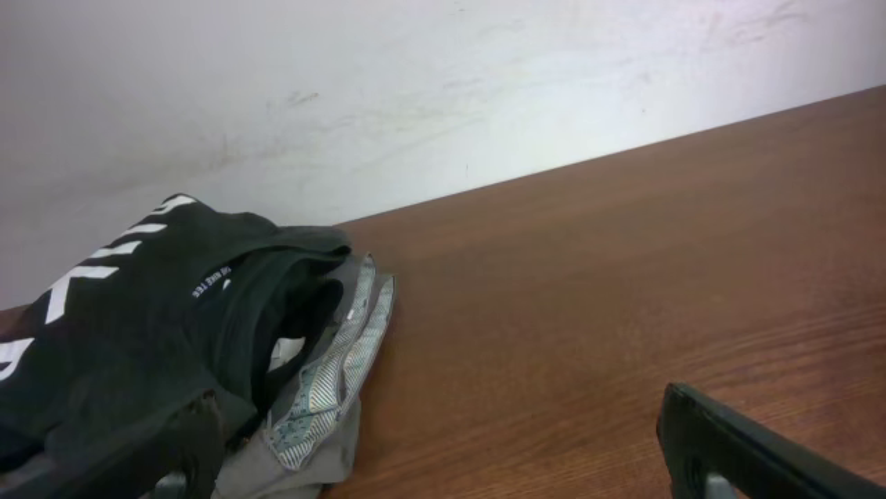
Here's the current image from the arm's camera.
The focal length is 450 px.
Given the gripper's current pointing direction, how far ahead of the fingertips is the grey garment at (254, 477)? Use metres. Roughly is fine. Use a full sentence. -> The grey garment at (254, 477) lies ahead of the gripper tips, along the gripper axis, by 0.08 m.
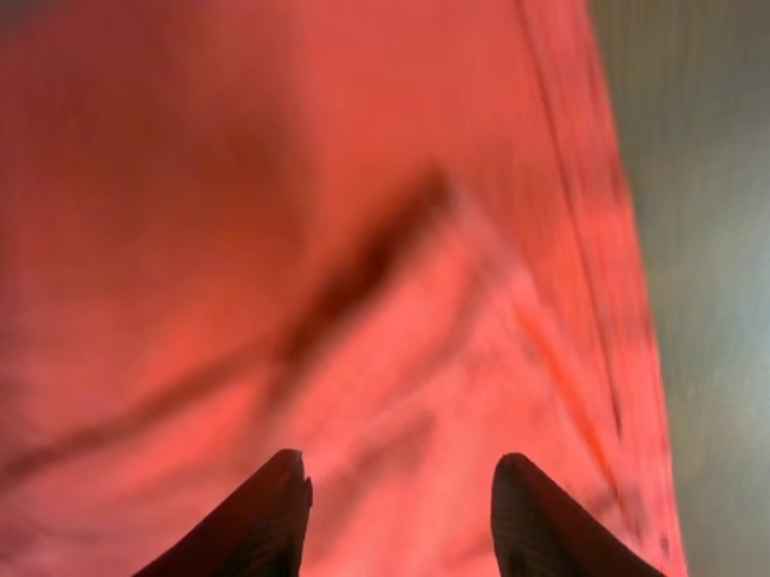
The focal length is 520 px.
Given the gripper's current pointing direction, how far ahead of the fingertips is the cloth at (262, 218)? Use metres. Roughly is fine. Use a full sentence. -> The cloth lies ahead of the gripper tips, along the gripper axis, by 0.15 m.
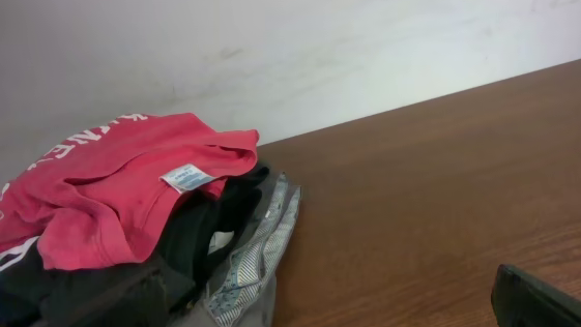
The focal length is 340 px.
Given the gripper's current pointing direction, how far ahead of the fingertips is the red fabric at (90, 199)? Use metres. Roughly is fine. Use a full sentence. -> The red fabric lies ahead of the gripper tips, along the gripper axis, by 0.15 m.
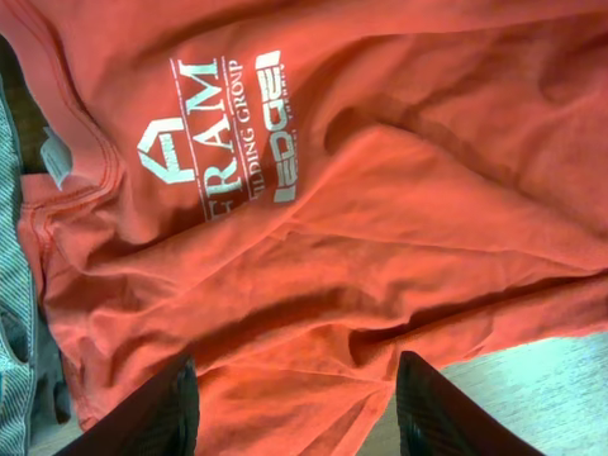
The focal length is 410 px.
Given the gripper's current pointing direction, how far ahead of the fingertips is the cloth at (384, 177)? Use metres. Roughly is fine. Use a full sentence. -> The cloth at (384, 177) lies ahead of the gripper tips, along the gripper axis, by 0.18 m.
